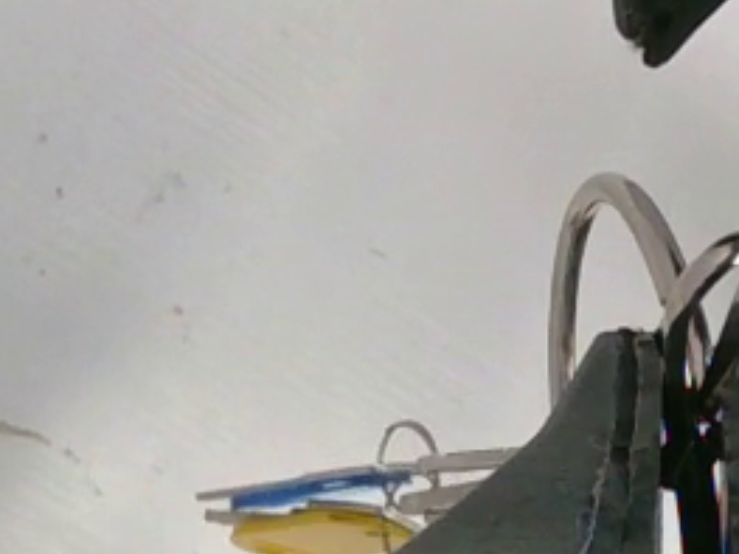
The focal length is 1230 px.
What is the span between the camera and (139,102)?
1.338 ft

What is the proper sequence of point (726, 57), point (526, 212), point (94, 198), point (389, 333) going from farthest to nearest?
point (726, 57) → point (526, 212) → point (389, 333) → point (94, 198)

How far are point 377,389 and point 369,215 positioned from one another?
6.1 centimetres

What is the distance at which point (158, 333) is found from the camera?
389 mm

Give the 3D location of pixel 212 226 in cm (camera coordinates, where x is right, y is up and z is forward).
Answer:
(-4.6, 1.6, 40.7)

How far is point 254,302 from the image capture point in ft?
1.332

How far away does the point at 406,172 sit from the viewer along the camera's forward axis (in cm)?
44.8

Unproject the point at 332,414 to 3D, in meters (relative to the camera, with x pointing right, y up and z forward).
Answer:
(-0.009, -0.043, 0.407)

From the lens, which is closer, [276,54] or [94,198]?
[94,198]

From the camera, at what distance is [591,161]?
49.2 cm

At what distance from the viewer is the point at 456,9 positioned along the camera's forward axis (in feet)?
1.579

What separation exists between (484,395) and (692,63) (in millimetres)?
203

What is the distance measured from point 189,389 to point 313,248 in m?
0.062

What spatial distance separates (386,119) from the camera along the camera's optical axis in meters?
0.450

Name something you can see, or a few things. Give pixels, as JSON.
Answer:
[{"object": "yellow tag", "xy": [318, 521]}]

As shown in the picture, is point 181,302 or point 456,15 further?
point 456,15

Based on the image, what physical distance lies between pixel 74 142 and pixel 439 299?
0.417 ft

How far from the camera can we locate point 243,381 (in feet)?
1.300
